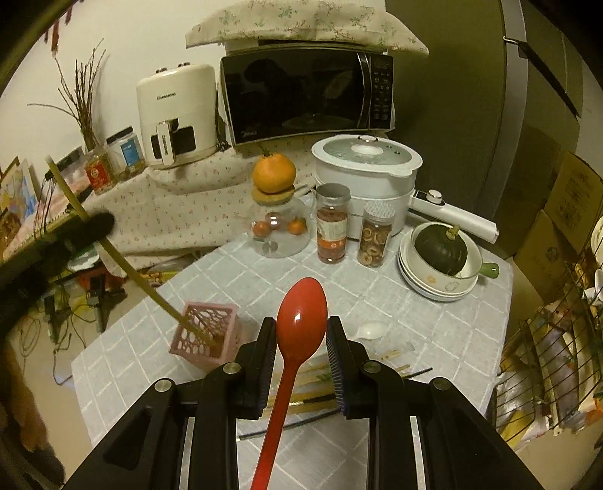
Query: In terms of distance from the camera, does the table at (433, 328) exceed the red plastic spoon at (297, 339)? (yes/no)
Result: yes
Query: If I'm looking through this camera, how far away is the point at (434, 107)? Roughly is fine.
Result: around 0.53 meters
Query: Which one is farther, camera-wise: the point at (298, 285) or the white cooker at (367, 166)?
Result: the white cooker at (367, 166)
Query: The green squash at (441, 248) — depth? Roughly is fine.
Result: around 0.33 meters
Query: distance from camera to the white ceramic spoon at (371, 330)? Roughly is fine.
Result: around 0.34 meters
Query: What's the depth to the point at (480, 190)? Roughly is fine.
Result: around 0.49 meters
